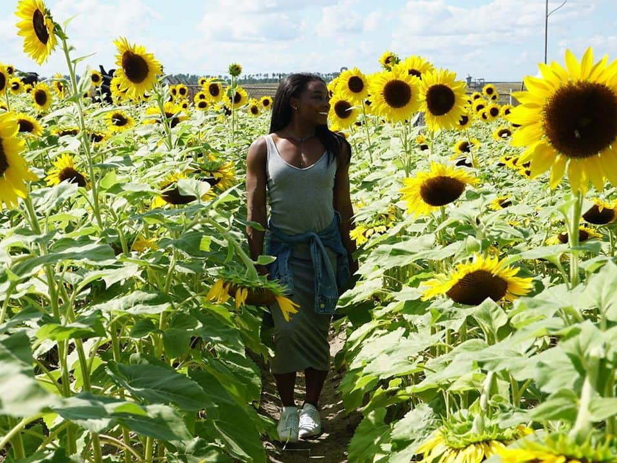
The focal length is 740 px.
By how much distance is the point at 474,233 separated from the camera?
2456mm

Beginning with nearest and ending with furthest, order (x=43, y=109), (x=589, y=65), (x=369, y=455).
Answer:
(x=589, y=65)
(x=369, y=455)
(x=43, y=109)

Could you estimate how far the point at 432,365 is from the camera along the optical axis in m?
1.94

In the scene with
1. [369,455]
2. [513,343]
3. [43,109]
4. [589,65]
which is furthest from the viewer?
[43,109]

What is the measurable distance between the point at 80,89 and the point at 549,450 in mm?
2054

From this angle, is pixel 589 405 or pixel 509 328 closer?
pixel 589 405

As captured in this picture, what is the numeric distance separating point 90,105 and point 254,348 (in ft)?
6.77

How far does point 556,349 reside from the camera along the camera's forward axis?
1.06 meters

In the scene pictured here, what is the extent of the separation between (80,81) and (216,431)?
1228 mm

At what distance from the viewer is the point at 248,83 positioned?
168 feet

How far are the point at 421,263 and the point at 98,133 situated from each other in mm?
3259

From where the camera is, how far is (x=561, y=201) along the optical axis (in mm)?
3537

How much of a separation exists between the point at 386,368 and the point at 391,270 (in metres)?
1.76

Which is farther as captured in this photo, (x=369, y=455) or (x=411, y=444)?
(x=369, y=455)

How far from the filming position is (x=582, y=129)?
1.61m

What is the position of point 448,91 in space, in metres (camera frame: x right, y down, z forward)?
(0.73, -0.73, 3.86)

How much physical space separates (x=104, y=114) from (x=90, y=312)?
103 cm

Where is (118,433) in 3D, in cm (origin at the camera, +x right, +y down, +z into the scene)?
(-62, 66, 241)

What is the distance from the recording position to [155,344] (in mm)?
2299

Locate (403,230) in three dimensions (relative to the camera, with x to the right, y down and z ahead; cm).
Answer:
(49, 0, 381)

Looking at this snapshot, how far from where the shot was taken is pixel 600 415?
2.96 ft

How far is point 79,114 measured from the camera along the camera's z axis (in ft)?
8.16

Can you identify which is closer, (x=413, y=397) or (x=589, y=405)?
(x=589, y=405)
